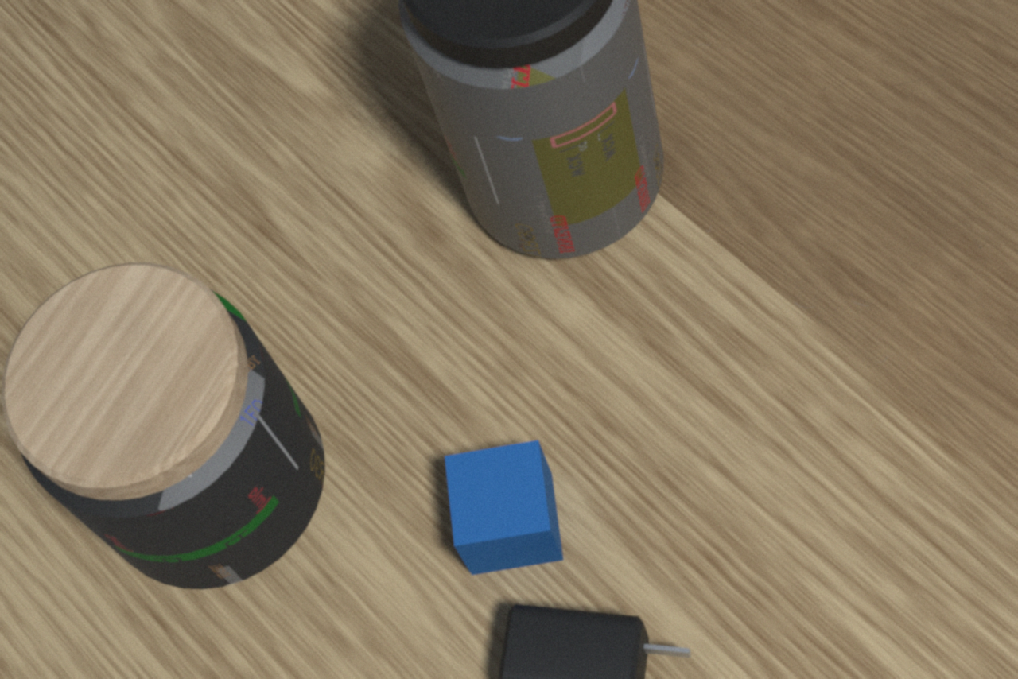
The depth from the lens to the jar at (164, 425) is 555 millimetres.
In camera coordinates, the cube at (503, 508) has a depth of 602 millimetres.
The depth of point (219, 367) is 561 millimetres.
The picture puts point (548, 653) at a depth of 583 millimetres.
